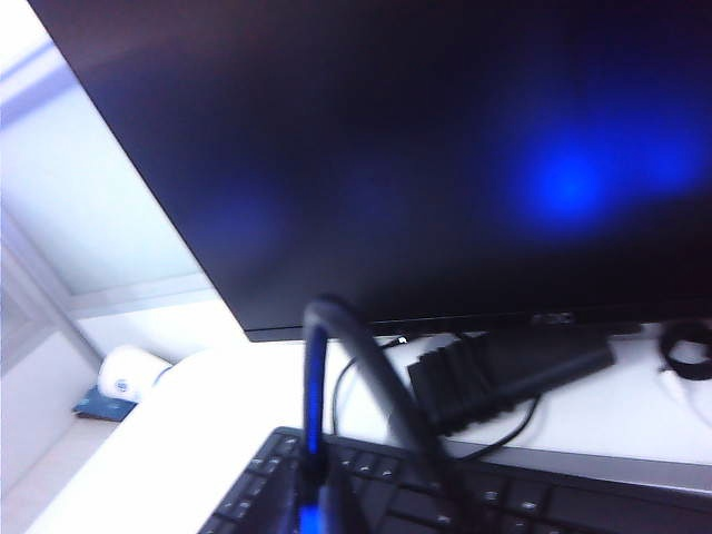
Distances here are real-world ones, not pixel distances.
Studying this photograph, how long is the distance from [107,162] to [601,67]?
1.713 feet

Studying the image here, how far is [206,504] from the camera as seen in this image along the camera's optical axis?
0.433 metres

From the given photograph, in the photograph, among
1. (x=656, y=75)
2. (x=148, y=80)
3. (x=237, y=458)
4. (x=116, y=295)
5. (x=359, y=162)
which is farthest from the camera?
(x=116, y=295)

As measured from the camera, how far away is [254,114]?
1.014 ft

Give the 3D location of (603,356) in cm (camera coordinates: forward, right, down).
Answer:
(37.1, 17.6, 6.7)

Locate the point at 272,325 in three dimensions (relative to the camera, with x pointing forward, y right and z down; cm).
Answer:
(44.3, -7.9, 5.3)

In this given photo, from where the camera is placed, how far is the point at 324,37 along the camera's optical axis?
261 millimetres

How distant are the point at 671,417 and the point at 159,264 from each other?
56.5 centimetres

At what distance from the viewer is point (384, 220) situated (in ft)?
1.040

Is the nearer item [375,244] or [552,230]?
[552,230]

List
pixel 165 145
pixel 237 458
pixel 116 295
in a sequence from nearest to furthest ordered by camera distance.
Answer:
pixel 165 145
pixel 237 458
pixel 116 295

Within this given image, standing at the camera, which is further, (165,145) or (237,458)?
(237,458)

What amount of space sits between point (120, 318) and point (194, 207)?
0.413m

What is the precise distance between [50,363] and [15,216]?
0.221m

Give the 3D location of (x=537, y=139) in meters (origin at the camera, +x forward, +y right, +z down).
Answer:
(0.247, 0.085, -0.061)

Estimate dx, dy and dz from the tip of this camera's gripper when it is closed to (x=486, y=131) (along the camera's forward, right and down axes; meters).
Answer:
(0.159, 0.071, -0.104)

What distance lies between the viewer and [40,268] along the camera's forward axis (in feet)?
2.423

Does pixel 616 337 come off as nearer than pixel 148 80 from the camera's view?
No

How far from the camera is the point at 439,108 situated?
0.257 meters

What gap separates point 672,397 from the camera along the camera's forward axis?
1.098 ft

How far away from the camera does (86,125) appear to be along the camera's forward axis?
0.544 metres

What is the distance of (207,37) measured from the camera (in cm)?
29.0

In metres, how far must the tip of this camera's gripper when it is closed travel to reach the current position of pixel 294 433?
0.355

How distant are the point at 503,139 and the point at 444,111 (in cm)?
3.3

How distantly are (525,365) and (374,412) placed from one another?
0.449 feet

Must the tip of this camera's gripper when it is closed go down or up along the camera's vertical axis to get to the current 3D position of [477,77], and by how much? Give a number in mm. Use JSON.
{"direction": "up", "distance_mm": 126}

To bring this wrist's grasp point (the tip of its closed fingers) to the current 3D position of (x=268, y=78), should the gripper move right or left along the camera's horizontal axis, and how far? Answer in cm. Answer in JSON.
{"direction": "left", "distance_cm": 4.5}
